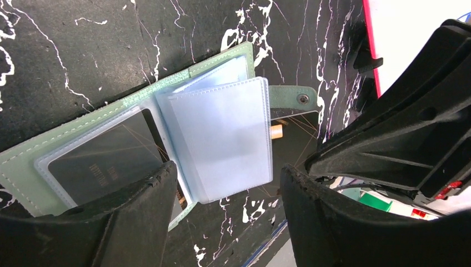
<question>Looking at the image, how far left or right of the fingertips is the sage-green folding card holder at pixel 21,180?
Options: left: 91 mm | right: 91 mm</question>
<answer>left: 91 mm</answer>
